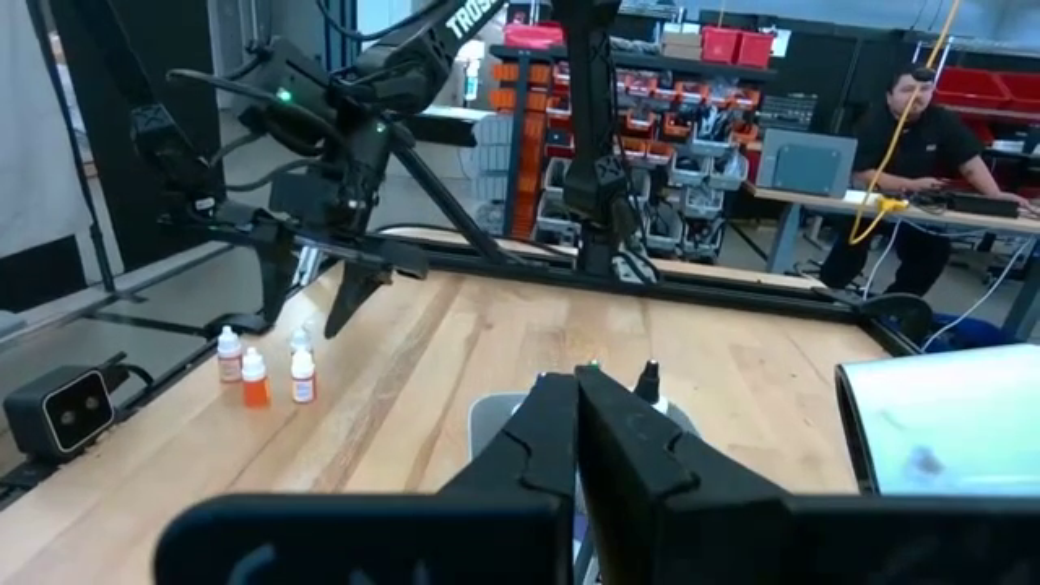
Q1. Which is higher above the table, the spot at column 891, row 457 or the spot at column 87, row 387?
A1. the spot at column 891, row 457

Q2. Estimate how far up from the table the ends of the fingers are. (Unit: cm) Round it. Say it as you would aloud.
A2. twenty-one centimetres

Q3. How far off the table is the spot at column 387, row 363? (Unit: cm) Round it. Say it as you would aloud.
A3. zero centimetres

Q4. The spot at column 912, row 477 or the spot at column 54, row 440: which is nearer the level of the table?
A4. the spot at column 54, row 440

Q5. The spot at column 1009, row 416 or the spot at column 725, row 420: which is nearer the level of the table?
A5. the spot at column 725, row 420

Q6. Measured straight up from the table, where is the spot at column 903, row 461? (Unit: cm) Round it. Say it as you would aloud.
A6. eleven centimetres

